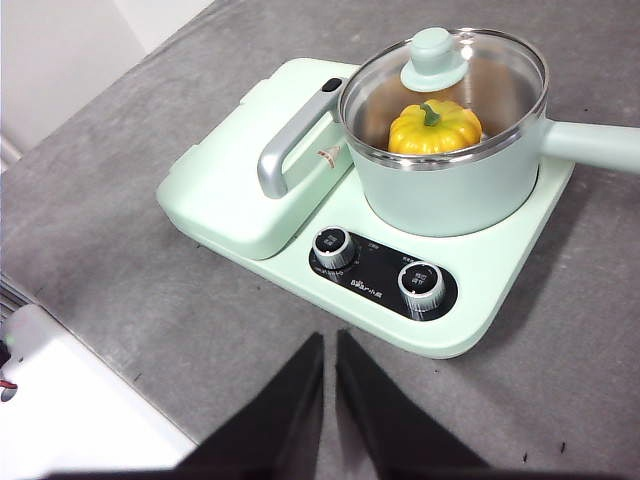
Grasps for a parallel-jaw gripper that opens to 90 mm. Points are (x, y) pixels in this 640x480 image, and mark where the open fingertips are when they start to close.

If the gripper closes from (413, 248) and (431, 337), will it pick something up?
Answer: No

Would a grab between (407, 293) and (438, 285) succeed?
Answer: No

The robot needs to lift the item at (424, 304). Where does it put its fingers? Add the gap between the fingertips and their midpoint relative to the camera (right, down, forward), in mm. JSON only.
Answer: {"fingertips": [[387, 296], [458, 281]], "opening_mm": 54, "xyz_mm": [72, 39, 344]}

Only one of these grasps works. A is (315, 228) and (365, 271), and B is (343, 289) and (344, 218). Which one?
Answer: A

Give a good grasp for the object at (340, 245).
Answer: [[320, 225], [350, 283]]

